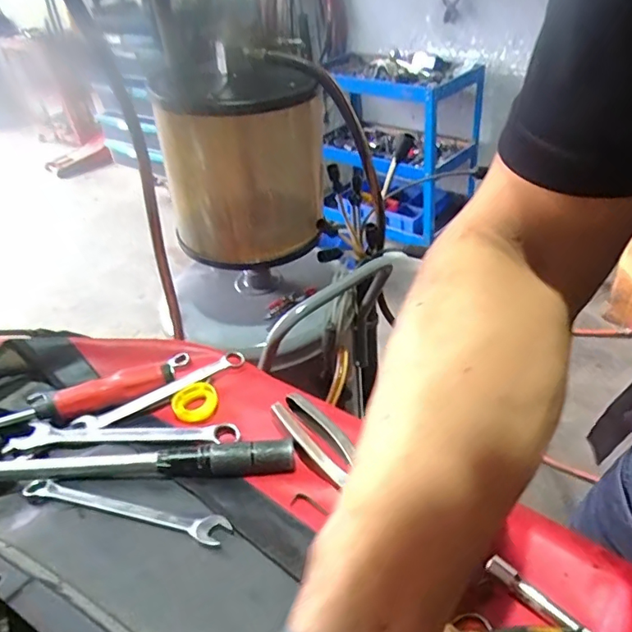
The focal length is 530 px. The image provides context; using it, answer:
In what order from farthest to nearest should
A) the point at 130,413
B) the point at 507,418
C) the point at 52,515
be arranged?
the point at 130,413
the point at 52,515
the point at 507,418

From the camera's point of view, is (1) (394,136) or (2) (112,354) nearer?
(2) (112,354)

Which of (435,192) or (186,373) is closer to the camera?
(186,373)

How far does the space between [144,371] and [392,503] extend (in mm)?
392

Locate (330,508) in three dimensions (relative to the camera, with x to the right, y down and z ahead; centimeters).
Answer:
(1.1, 14.8, 40.6)

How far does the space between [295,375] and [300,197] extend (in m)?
0.317

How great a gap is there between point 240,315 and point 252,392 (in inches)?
18.09

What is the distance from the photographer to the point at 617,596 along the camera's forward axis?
34.4 centimetres

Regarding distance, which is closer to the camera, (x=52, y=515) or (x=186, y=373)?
(x=52, y=515)

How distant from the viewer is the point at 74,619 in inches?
12.80

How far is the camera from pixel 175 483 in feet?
1.401

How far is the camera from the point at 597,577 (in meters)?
0.355

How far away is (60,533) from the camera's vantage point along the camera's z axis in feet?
1.253

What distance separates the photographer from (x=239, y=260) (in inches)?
33.67

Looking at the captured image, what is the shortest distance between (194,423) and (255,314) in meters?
0.513

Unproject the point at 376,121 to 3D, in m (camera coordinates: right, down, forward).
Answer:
(0.303, -0.976, 2.655)

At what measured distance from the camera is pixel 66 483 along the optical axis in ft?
1.373

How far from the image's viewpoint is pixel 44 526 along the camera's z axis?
0.387 metres

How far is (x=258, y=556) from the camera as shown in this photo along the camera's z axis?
36.3 cm

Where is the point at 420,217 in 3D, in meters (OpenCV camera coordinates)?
(0.489, -0.458, 2.466)

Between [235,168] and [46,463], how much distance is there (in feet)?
1.585

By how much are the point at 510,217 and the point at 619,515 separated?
369 mm

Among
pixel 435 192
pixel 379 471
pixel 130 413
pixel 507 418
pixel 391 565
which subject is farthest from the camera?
pixel 435 192
